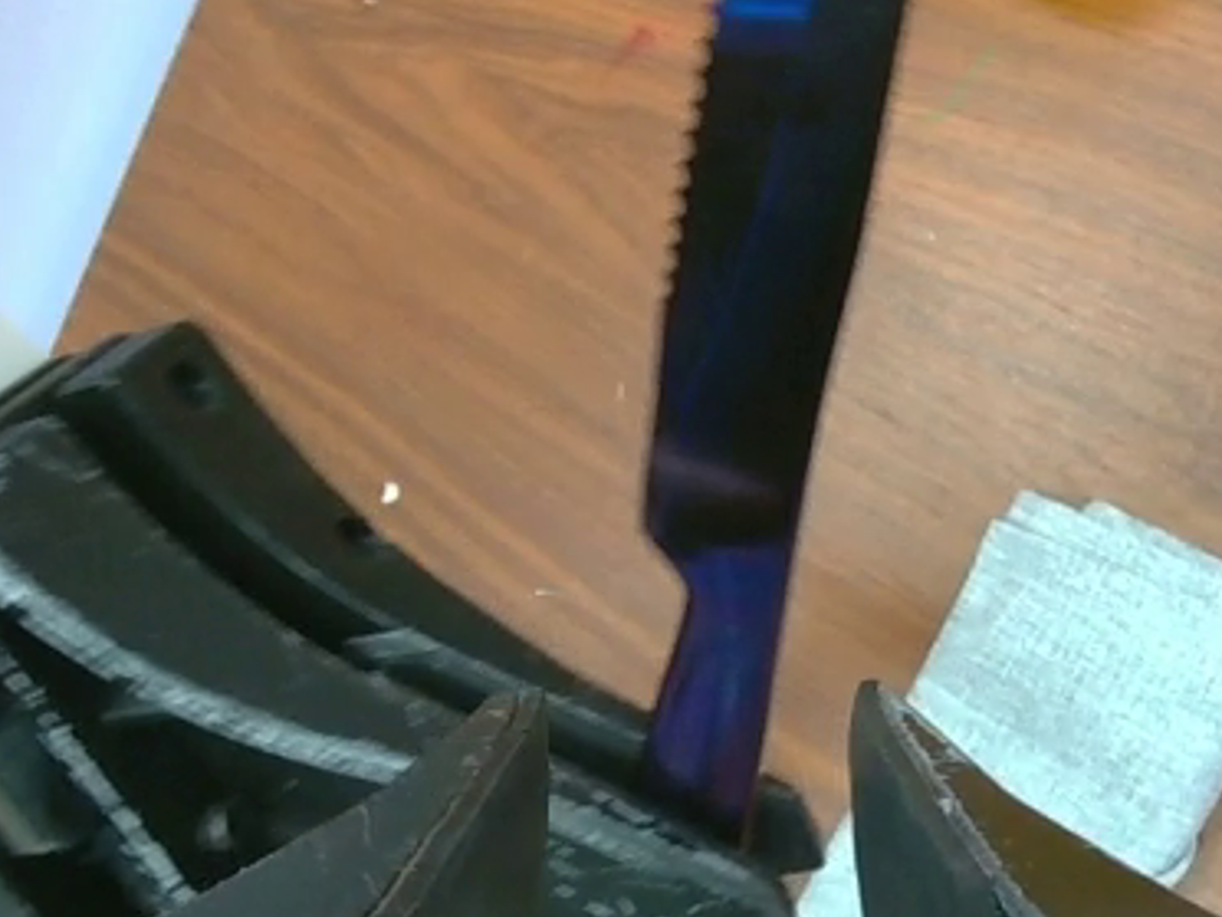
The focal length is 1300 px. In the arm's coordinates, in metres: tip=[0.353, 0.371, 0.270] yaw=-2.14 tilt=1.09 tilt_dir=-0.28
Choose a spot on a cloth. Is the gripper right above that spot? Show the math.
Cloth: pixel (1108, 665)
Going straight down, the gripper lands at: (763, 720)
Error right in the image ≈ 0.003 m
Error up in the image ≈ 0.017 m
Image right, in the arm's axes = (cos(yaw), sin(yaw)) = (cos(-2.14), sin(-2.14)) = (-0.539, -0.842)
Image up, in the arm's axes = (-sin(yaw), cos(yaw)) = (0.842, -0.539)
Move = error right × image right + error up × image up = 0.003 × (-0.539, -0.842) + 0.017 × (0.842, -0.539) = (0.013, -0.012) m
Goal = tip + move = (0.353, 0.371) + (0.013, -0.012) = (0.366, 0.359) m
Distance to move = √(0.013² + (-0.012)²) = 0.018 m
Lined up (within 0.02 m)? 0.018 < 0.02, so yes
